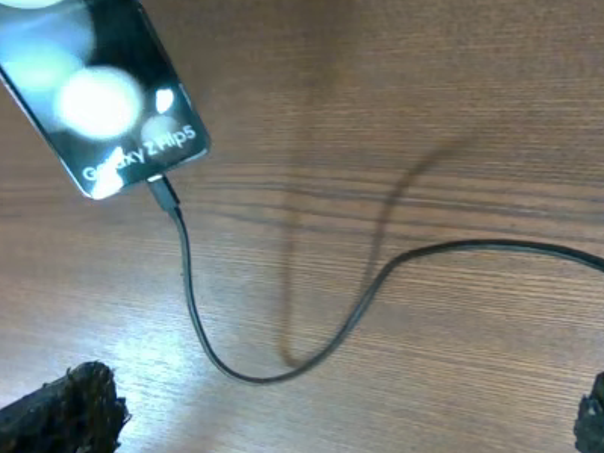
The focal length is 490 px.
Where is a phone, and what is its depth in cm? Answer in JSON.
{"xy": [49, 8], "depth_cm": 20.8}
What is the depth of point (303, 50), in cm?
29.0
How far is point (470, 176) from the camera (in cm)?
26.2
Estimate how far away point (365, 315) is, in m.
0.30
